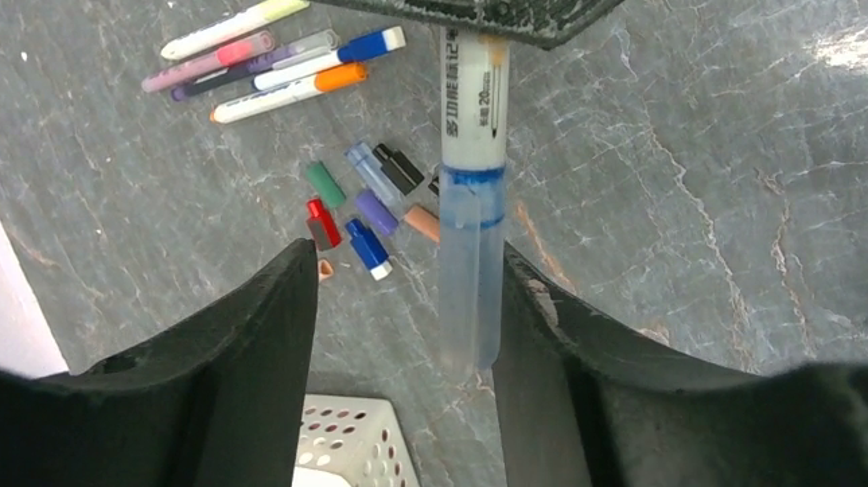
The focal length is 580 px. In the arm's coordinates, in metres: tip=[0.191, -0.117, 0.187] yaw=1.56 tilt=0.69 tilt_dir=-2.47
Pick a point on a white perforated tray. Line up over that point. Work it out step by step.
White perforated tray: at (351, 440)
Going straight down, the gripper lands at: (561, 103)
Gap right in the image ≈ -0.106 m
Gap up in the image ≈ -0.228 m
Image right, in the arm's axes = (cos(yaw), sin(yaw)) = (cos(1.56), sin(1.56)) = (0.011, 1.000)
Image up, in the arm's axes = (-sin(yaw), cos(yaw)) = (-1.000, 0.011)
Move = gap right · image right + gap up · image up = -0.106 · (0.011, 1.000) + (-0.228) · (-1.000, 0.011) = (0.227, -0.109) m
Target = tip + move = (0.191, -0.117) + (0.227, -0.109) = (0.418, -0.226) m
Distance to move = √(0.227² + (-0.109)²) = 0.252 m
Lined up before the move (within 0.02 m)? 0.252 ≥ 0.02, so no
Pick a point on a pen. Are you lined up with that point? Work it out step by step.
Pen: at (474, 55)
Going straight down, the gripper lands at: (561, 103)
Gap right in the image ≈ 0.030 m (measured parallel to the ground, though from here the point appears left of the landing spot)
Gap up in the image ≈ 0.056 m
Image right, in the arm's axes = (cos(yaw), sin(yaw)) = (cos(1.56), sin(1.56)) = (0.011, 1.000)
Image up, in the arm's axes = (-sin(yaw), cos(yaw)) = (-1.000, 0.011)
Move = gap right · image right + gap up · image up = 0.030 · (0.011, 1.000) + 0.056 · (-1.000, 0.011) = (-0.056, 0.031) m
Target = tip + move = (0.191, -0.117) + (-0.056, 0.031) = (0.135, -0.086) m
Distance to move = √((-0.056)² + 0.031²) = 0.064 m
Lined up (within 0.02 m)? 0.064 ≥ 0.02, so no
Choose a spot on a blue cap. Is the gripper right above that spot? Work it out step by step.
Blue cap: at (366, 245)
Going straight down, the gripper lands at: (561, 103)
Gap right in the image ≈ -0.112 m
Gap up in the image ≈ -0.101 m
Image right, in the arm's axes = (cos(yaw), sin(yaw)) = (cos(1.56), sin(1.56)) = (0.011, 1.000)
Image up, in the arm's axes = (-sin(yaw), cos(yaw)) = (-1.000, 0.011)
Move = gap right · image right + gap up · image up = -0.112 · (0.011, 1.000) + (-0.101) · (-1.000, 0.011) = (0.100, -0.113) m
Target = tip + move = (0.191, -0.117) + (0.100, -0.113) = (0.291, -0.230) m
Distance to move = √(0.100² + (-0.113)²) = 0.151 m
Lined up (within 0.02 m)? 0.151 ≥ 0.02, so no
